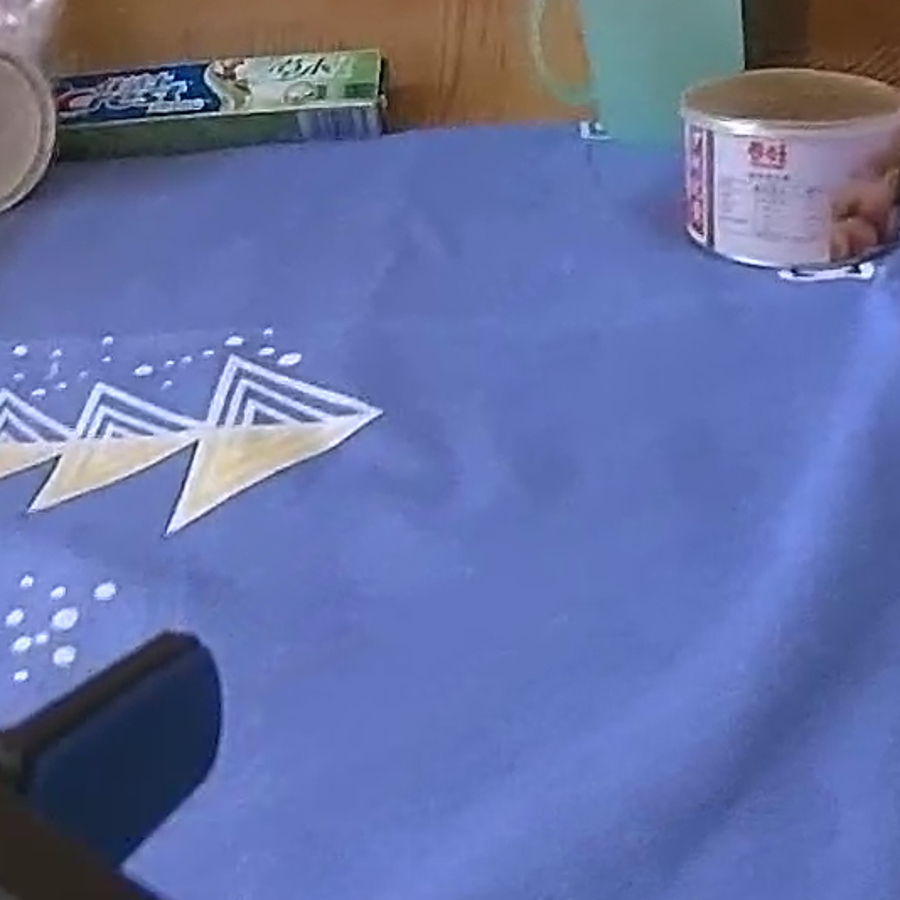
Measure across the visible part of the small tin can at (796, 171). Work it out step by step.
True size ≈ 7.8 cm
Opposite edges: (683, 171), (899, 171)
Size in the image = 899 - 683 = 216 px
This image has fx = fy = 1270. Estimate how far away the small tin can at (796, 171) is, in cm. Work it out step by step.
Distance = focal length × true size / size in the image = 1270 × 7.8 / 216 = 45.9 cm
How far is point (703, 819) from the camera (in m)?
0.239
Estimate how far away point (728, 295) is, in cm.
43.2
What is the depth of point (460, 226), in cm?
49.7
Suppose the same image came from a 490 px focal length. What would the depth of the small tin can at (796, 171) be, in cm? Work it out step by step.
Distance = focal length × true size / size in the image = 490 × 7.8 / 216 = 17.7 cm
